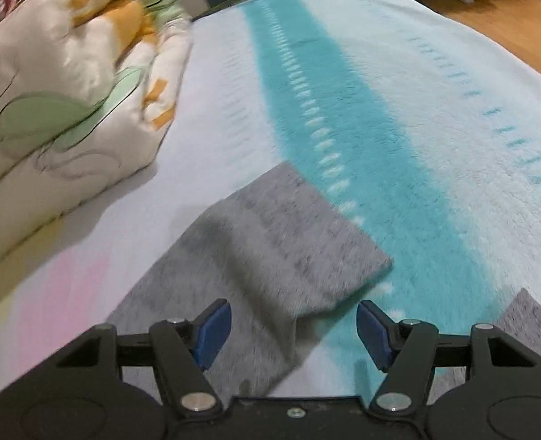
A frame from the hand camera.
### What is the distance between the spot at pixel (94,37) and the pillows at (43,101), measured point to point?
About 11.1 centimetres.

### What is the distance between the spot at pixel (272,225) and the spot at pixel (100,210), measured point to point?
About 25.5 centimetres.

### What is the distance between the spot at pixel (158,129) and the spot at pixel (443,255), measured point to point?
About 34.6 centimetres.

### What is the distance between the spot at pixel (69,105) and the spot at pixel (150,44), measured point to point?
About 25.1 centimetres.

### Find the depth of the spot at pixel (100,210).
36.8 centimetres.

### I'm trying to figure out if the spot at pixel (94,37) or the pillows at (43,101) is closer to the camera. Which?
The pillows at (43,101), it seems.

